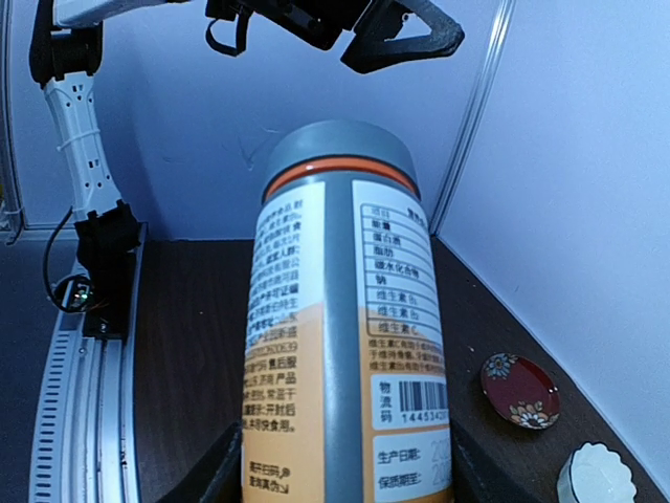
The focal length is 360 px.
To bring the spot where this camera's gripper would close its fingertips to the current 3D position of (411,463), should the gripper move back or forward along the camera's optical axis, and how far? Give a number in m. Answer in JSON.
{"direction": "back", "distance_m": 0.034}

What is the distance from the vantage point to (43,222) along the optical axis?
54.9cm

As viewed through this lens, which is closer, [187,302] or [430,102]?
[187,302]

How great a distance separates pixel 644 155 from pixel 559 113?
0.207 meters

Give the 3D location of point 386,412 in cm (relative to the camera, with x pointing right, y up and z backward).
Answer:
(0.9, -3.1, -6.2)

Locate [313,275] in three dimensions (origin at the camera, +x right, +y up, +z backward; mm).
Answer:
(-6, -6, -75)

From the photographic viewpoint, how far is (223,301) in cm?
54.1

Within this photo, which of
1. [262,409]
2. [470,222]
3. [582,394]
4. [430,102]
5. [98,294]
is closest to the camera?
[262,409]

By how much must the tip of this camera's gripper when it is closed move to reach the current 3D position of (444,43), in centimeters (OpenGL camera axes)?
(4.8, 15.1, -5.2)

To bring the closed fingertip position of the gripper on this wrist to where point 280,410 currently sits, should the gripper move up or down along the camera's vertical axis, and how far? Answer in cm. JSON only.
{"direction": "up", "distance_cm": 2.3}

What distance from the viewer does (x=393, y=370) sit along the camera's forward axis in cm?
6.6

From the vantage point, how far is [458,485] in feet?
0.225

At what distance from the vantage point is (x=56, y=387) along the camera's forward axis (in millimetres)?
319

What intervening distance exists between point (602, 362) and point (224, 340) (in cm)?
65.7

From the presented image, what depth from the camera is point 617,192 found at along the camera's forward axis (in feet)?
1.637

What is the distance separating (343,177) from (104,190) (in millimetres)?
441

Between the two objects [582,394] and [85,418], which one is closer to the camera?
[85,418]

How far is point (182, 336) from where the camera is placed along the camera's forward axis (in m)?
0.459

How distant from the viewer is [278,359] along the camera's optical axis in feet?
0.227

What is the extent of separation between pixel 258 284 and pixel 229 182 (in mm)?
658

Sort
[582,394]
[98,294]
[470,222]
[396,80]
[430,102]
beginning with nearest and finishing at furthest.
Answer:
1. [98,294]
2. [582,394]
3. [396,80]
4. [430,102]
5. [470,222]

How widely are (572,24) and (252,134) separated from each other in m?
0.708

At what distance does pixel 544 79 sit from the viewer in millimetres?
616

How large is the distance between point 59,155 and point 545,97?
98.3 centimetres

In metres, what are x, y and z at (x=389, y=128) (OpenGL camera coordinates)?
(0.111, 0.269, -0.760)

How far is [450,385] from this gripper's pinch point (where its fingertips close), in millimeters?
464
